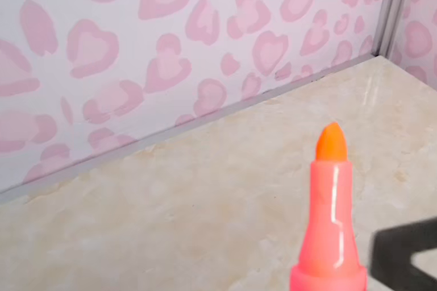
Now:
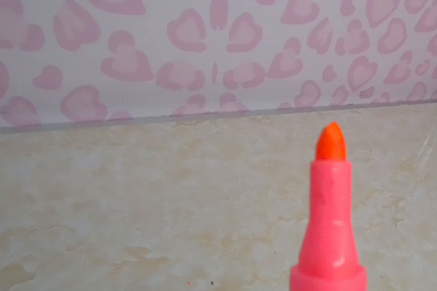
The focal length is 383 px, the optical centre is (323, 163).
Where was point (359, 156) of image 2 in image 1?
[289, 161]
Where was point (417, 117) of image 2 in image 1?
[348, 87]
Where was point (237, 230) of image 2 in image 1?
out of view
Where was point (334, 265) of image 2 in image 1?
moved
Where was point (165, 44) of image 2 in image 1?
out of view
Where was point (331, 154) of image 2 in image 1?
moved
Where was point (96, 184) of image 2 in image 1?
out of view
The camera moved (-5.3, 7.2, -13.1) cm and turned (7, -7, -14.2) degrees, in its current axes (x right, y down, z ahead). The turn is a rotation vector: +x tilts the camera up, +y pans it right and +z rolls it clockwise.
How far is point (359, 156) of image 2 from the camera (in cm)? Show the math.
Same point in image 1: (289, 161)
Lens distortion: small
Corrected for the turn = (289, 161) rotated by (-7, 7, 14.2) degrees = (331, 205)
Disparity in y = 205 - 156 = 49 px
Pixels from centre = 205 - 163 = 42 px
Depth = (focal length * move down - pixels from centre * move ahead) / disparity = (383 * 7.2 - 42 * (-13.1)) / 49 = (2757.6 - (-550.2)) / 49 = 3307.8 / 49 = 67.5 cm
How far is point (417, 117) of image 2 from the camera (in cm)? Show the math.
Same point in image 1: (348, 87)
Lens distortion: small, but non-square pixels can throw off triangulation
Estimated depth ~ 83.1 cm
